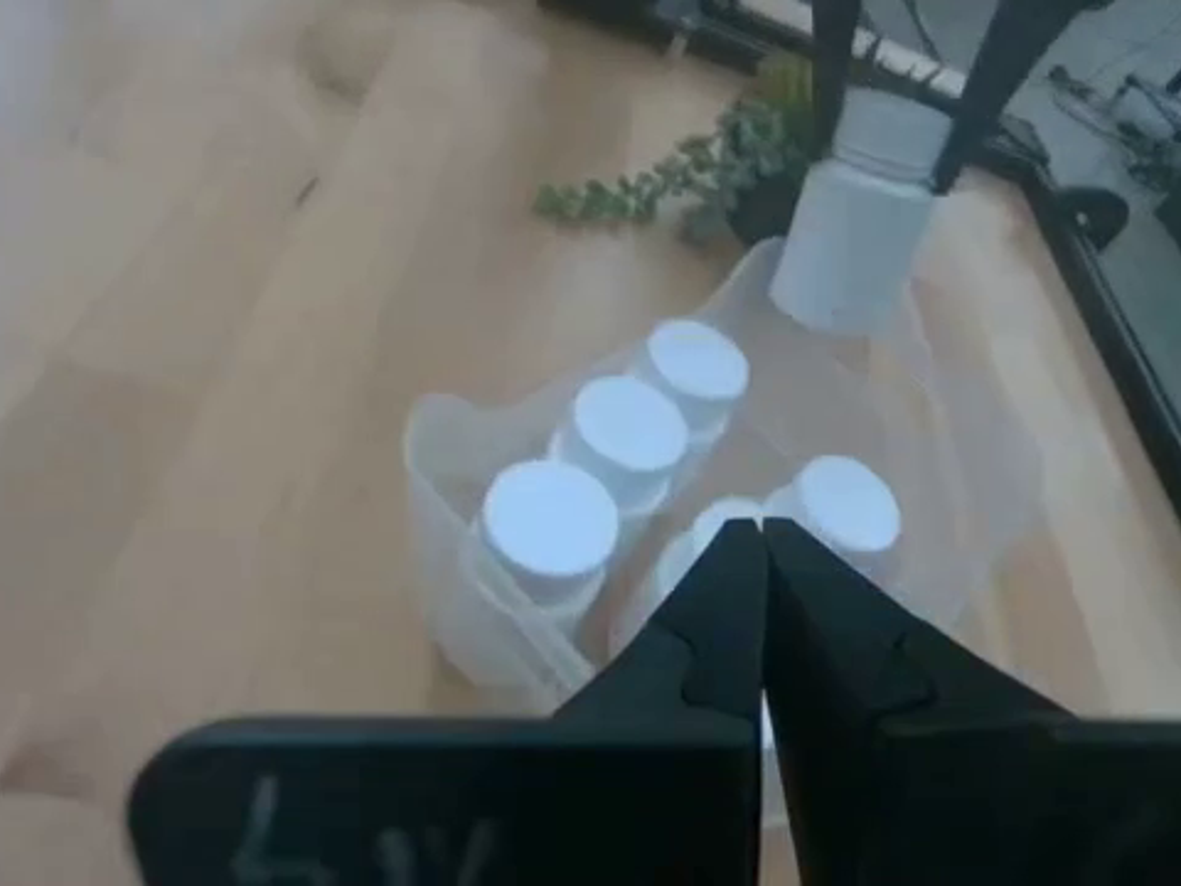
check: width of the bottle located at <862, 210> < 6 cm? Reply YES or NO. YES
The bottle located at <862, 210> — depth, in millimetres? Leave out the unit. 247
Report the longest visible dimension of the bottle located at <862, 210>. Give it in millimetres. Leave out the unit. 75
